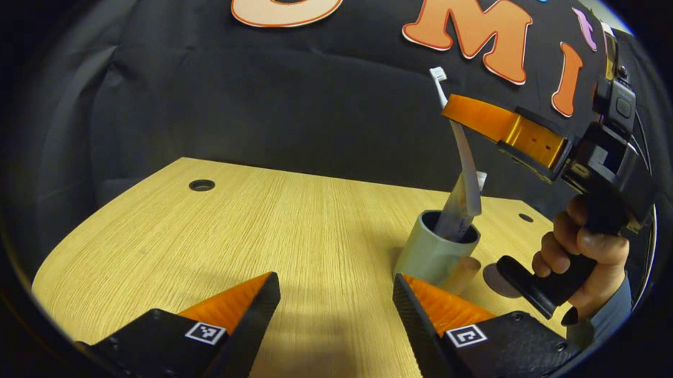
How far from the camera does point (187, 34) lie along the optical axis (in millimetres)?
356

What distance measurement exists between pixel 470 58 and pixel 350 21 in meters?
0.295

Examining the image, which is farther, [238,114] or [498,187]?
[498,187]

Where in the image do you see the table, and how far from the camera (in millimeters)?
(234, 239), 300 millimeters

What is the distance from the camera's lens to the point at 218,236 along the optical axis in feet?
0.974

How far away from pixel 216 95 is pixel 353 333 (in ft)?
1.933

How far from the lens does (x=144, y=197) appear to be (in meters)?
0.333

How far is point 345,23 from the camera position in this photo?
369 mm

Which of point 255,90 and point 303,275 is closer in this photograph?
point 303,275

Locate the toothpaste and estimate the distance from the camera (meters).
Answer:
[459, 213], 0.218 meters

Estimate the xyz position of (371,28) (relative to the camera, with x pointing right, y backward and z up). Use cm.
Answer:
(7.7, -37.2, 39.0)

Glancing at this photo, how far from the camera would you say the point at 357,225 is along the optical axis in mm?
390

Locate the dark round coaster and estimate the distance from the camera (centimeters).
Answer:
(499, 278), 27.3 centimeters

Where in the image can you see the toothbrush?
[457, 135]

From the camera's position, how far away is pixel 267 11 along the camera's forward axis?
1.129 ft

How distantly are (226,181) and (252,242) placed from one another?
0.225 meters

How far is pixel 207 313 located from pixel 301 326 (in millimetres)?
143

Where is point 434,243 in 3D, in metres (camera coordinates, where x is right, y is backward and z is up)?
(0.102, -0.217, -0.065)

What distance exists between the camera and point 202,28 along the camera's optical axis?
1.159ft

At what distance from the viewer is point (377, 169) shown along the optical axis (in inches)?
21.92

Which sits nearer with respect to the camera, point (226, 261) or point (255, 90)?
point (226, 261)

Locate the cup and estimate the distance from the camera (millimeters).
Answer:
(436, 251), 215 millimeters
